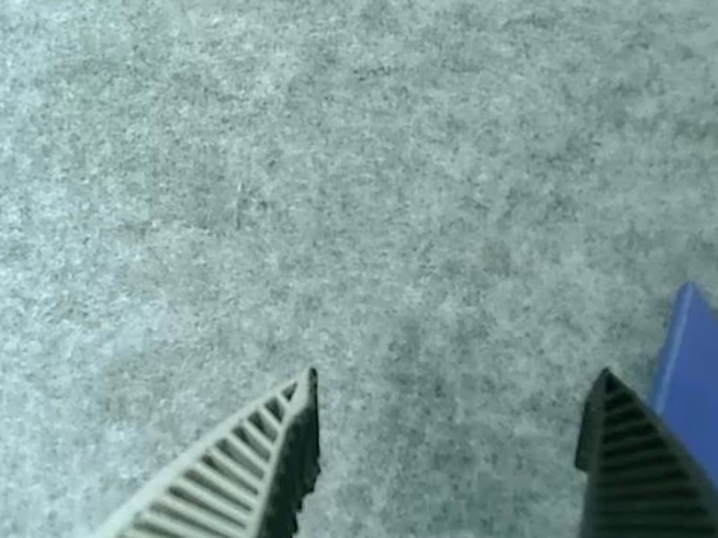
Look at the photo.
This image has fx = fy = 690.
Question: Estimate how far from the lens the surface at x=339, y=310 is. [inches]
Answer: 6.2

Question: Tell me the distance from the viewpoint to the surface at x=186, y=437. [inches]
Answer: 6.1

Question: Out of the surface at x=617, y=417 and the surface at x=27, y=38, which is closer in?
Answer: surface at x=617, y=417

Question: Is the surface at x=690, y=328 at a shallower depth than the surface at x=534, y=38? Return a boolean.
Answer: True

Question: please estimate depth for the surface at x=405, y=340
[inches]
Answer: 6.0

